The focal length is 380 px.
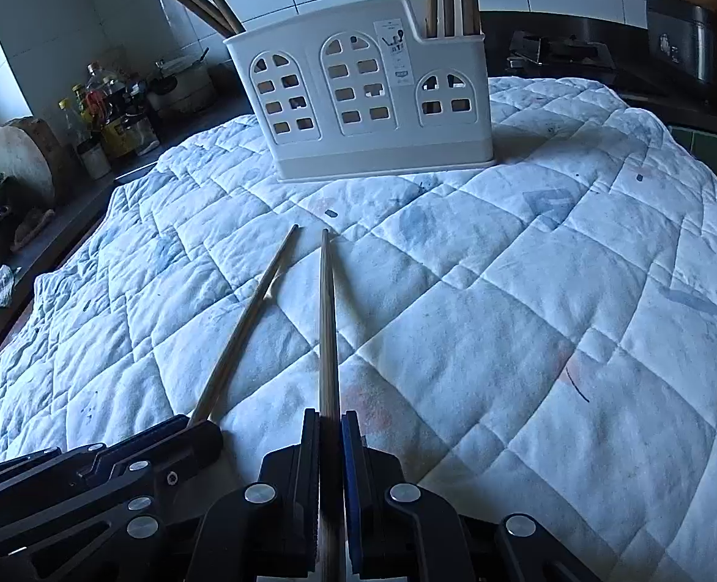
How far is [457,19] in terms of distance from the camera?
0.20m

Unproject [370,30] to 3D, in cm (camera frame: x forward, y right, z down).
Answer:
(21.8, 1.3, -18.3)

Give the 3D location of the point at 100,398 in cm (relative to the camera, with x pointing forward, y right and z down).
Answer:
(17.9, -15.3, 6.1)

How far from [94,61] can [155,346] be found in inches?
49.28

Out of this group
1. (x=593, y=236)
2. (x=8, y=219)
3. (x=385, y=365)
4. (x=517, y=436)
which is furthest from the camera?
(x=8, y=219)

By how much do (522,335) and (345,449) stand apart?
0.331ft

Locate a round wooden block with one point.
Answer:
[21, 150]

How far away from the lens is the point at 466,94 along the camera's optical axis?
0.805 ft

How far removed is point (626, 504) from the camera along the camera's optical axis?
9.3 cm

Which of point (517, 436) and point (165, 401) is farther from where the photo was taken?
point (165, 401)

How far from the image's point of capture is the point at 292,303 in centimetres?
20.5

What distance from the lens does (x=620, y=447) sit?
109 mm

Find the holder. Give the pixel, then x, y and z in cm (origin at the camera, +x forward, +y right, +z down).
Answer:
(357, 95), at (25.8, 0.2, -14.8)

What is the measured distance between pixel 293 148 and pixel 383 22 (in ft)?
0.44

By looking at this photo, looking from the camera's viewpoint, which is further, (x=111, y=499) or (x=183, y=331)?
(x=183, y=331)

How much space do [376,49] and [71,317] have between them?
1.070 ft

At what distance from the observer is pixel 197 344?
7.72 inches

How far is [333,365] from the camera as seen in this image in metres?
0.15

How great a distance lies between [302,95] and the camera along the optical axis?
0.27m
